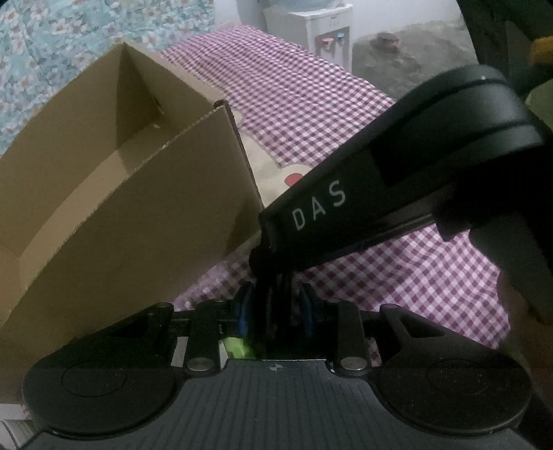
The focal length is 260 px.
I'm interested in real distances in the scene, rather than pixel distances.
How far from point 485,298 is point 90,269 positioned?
23.4 cm

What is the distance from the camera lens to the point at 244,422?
42 mm

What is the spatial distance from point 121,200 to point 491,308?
0.223m

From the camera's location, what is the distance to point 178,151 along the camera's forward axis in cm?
8.7

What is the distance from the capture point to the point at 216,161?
104mm

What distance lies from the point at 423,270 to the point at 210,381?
0.152 meters

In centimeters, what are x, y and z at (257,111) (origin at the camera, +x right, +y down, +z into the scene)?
(-2.0, -11.4, 23.9)

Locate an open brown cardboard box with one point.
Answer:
(103, 193)

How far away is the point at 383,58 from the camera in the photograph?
1.022 metres

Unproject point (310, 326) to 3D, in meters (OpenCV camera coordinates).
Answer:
(0.013, 0.040, 0.099)

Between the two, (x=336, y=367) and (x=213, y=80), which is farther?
(x=213, y=80)

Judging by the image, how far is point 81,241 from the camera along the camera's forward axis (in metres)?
0.079

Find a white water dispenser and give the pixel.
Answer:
[311,31]

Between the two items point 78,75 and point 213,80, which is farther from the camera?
point 213,80

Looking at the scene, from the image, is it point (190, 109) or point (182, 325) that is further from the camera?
point (190, 109)

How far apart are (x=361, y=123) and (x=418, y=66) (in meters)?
1.226

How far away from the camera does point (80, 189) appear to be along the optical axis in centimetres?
23.5

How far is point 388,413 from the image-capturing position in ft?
0.137

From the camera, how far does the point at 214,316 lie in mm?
89
